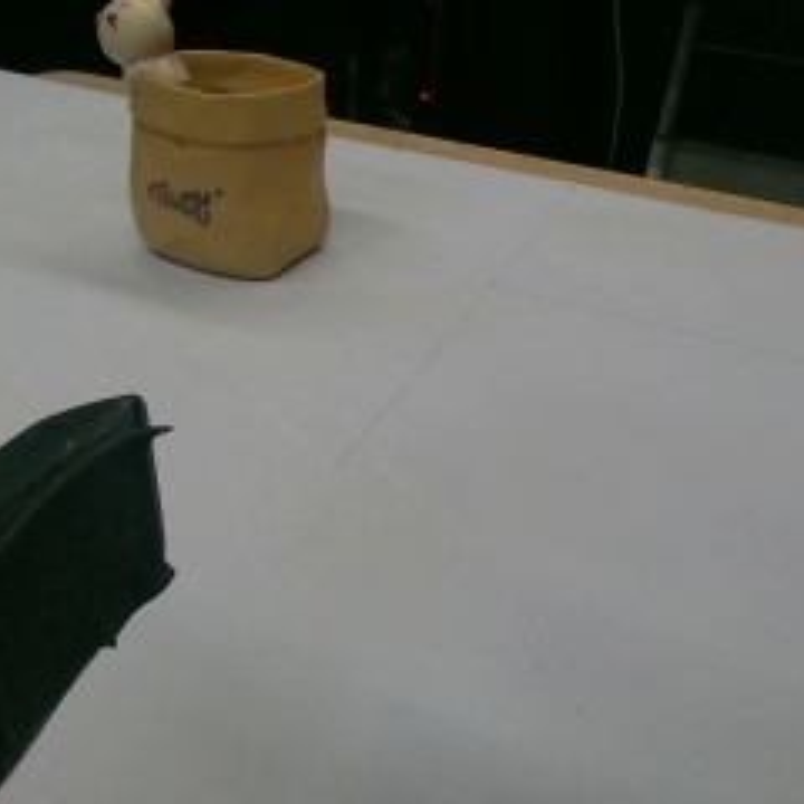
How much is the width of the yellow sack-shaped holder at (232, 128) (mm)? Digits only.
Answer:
77
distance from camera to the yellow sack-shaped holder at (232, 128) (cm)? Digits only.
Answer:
27.4
